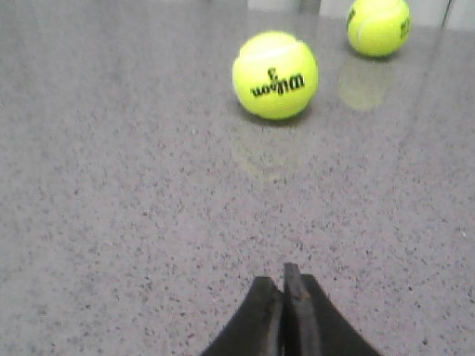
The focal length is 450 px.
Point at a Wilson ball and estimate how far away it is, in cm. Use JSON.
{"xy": [275, 65], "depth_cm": 35.6}
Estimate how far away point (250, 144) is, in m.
0.37
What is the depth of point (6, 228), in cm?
28.0
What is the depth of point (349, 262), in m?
0.27
